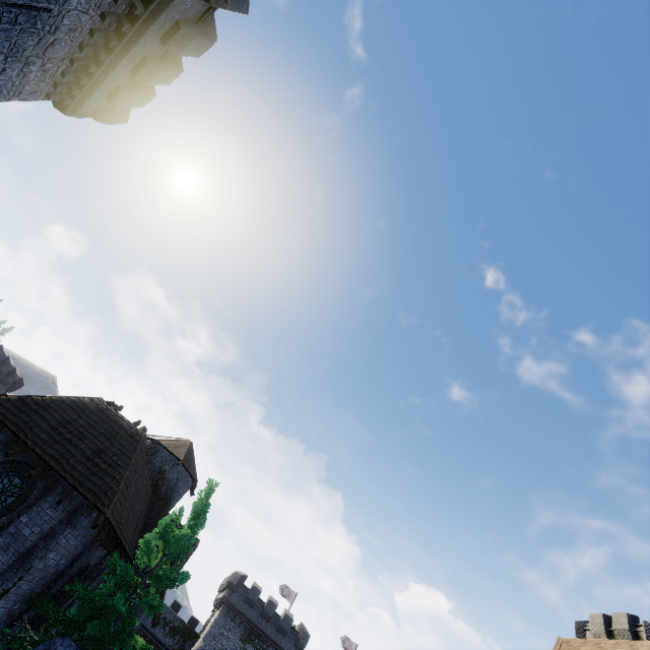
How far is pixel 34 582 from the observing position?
1116cm

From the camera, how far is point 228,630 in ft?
125

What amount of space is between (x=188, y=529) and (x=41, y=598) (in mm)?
5087

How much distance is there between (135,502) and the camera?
55.7 ft

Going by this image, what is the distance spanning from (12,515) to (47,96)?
17251 mm

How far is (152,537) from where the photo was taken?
13727mm

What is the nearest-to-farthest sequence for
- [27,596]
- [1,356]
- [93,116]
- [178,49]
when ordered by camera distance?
[27,596] → [178,49] → [93,116] → [1,356]

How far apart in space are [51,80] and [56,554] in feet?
60.9

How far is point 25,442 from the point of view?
12.1m

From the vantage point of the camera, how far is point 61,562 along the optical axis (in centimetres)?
1214

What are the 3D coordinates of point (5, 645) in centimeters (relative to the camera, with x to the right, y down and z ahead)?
(-981, 984, 998)

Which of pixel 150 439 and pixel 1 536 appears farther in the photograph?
pixel 150 439

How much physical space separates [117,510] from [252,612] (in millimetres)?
37951

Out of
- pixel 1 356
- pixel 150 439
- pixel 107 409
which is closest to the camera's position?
pixel 107 409

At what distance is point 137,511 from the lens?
1816 centimetres

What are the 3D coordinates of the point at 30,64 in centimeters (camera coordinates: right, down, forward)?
(-1107, -981, 1223)

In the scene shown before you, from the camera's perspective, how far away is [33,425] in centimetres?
1281

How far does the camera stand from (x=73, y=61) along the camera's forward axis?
12.8m

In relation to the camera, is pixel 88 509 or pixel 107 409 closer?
pixel 88 509

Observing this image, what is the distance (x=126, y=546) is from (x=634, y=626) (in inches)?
1540

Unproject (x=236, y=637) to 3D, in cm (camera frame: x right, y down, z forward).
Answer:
(-1038, 3649, 3797)

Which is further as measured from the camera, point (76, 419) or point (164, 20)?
point (76, 419)

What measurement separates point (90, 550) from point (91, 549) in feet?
0.14
